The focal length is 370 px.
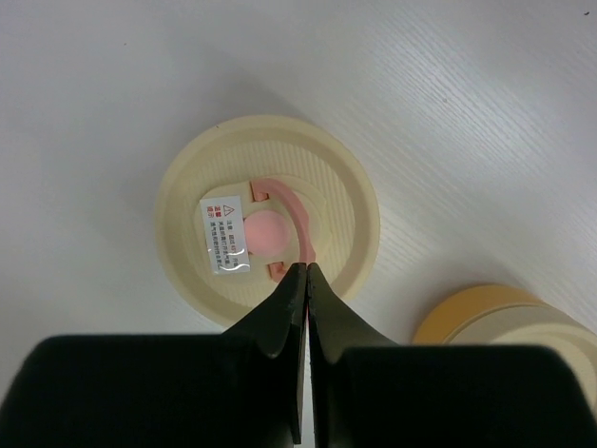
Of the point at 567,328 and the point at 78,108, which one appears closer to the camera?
the point at 567,328

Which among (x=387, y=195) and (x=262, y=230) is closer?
(x=262, y=230)

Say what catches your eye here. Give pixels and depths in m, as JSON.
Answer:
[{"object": "pink-marked container", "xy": [269, 224], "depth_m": 0.190}]

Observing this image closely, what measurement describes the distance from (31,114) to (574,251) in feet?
1.243

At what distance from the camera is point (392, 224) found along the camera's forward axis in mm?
255

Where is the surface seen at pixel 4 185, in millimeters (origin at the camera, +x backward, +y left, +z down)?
(-241, 192, -25)

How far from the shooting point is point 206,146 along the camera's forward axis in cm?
18.5

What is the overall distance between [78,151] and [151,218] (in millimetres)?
61

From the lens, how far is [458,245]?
0.853 ft

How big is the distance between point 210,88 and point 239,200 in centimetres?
8.8

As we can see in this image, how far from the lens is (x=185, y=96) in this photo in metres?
0.232

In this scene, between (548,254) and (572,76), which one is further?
(548,254)

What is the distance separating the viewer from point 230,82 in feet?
0.757

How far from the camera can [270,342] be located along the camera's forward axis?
7.3 cm

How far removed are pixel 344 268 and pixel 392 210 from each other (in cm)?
7.2

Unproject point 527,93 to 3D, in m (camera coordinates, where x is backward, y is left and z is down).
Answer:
(-0.237, -0.149, -0.085)

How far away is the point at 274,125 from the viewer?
0.599 ft

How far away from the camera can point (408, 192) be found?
250 mm
